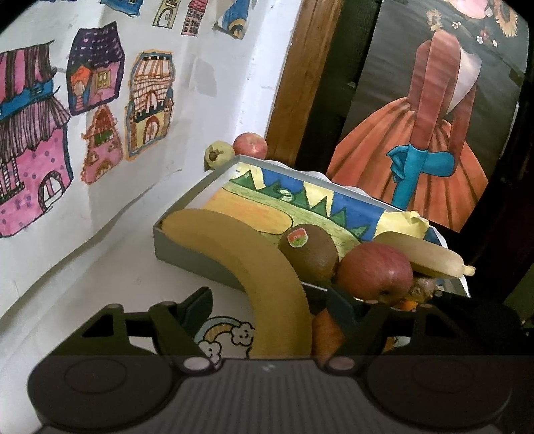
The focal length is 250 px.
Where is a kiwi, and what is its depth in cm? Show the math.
Pixel: (308, 247)
Edge pixels: (293, 226), (330, 279)
Apparent span = √((330 − 293)² + (279 − 226)²) = 65 px
Physical span ≈ 6.2 cm
Depth = focal length × physical span / apparent span = 250 × 6.2 / 65 = 23.8 cm
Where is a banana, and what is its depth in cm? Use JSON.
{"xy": [269, 280], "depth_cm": 15.7}
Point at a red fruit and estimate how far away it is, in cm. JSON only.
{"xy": [373, 271], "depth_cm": 18.7}
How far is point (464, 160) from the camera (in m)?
0.612
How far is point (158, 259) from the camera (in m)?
0.217
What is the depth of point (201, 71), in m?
0.264
